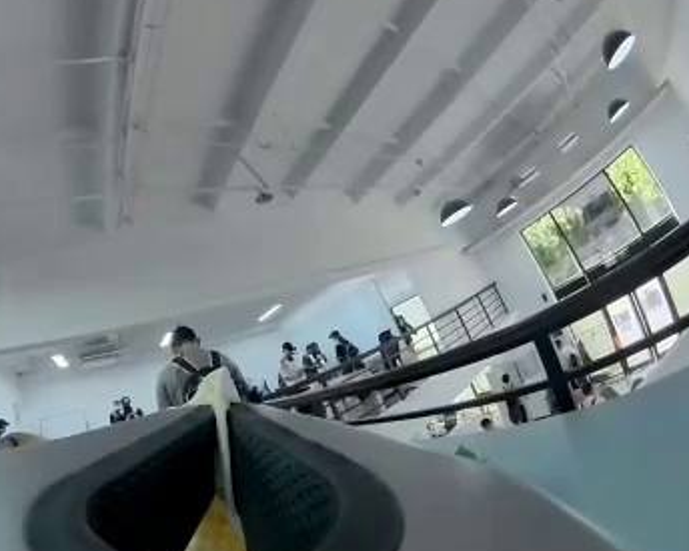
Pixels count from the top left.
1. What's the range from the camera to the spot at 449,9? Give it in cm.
315.6 cm
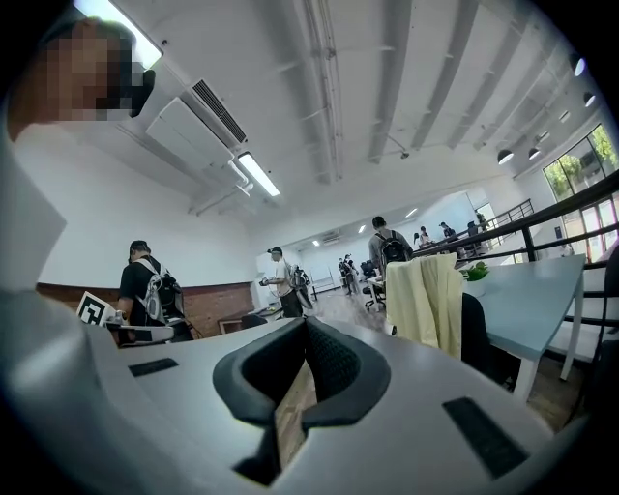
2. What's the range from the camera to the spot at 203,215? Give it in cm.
271.7 cm
